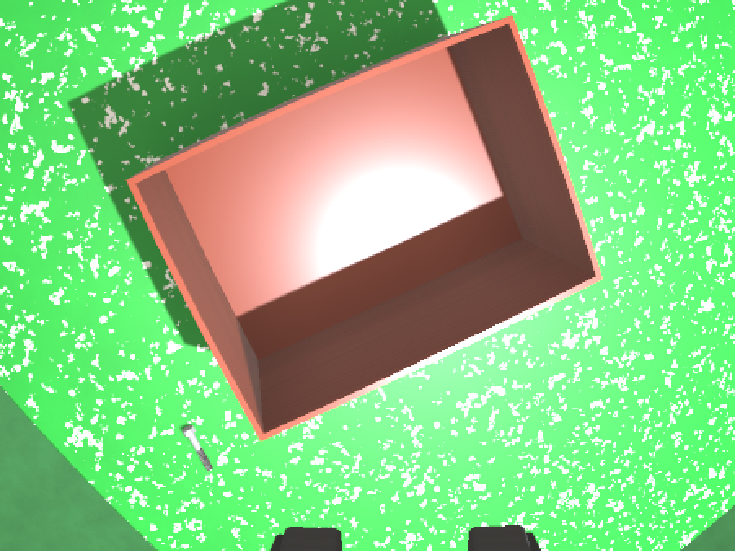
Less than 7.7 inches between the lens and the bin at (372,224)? nope
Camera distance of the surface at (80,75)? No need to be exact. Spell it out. twelve inches
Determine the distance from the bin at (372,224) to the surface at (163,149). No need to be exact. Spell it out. four inches
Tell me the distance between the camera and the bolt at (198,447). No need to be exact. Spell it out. fourteen inches
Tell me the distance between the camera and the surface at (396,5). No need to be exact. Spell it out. thirteen inches
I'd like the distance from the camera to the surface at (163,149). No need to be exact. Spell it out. thirteen inches
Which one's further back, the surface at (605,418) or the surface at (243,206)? the surface at (605,418)
